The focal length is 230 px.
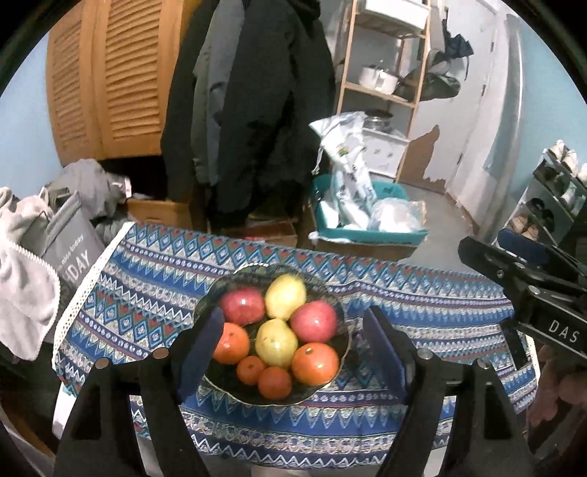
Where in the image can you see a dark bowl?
(332, 293)

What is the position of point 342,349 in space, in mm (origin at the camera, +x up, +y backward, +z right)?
(-149, -301, 74)

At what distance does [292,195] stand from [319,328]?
1.665 ft

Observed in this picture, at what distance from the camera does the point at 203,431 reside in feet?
0.70

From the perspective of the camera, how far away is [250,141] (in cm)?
50.7

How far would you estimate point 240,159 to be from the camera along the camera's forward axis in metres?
0.53

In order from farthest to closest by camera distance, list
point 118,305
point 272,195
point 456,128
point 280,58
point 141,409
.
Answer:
point 456,128 → point 272,195 → point 280,58 → point 118,305 → point 141,409

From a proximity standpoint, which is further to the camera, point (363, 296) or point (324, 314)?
point (363, 296)

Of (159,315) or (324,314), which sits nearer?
(324,314)

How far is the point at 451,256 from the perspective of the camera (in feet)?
3.64

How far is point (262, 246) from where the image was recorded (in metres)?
0.47

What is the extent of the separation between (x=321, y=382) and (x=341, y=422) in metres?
0.08

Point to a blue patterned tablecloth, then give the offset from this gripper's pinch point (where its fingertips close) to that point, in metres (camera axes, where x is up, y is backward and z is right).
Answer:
(421, 311), offset (-0.102, -0.277, 0.276)

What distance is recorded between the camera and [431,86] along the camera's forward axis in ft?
1.89

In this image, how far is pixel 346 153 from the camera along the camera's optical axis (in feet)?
1.78

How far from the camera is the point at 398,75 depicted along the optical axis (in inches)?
23.58

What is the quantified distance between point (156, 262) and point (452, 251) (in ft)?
4.83

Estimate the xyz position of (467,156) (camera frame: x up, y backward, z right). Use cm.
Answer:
(76.5, -134.3, 147.4)

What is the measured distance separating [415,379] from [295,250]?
410mm
